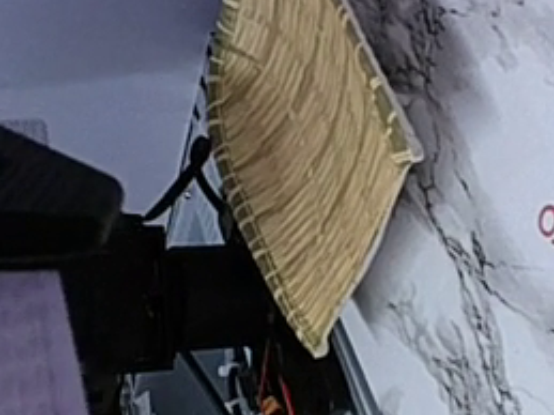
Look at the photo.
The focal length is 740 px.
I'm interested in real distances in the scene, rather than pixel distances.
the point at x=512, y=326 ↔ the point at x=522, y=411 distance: 30 mm.
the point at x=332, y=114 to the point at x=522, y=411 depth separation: 114 mm.
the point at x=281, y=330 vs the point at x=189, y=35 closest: The point at x=281, y=330.
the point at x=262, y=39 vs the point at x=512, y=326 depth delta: 172 mm.
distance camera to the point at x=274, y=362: 413 mm.
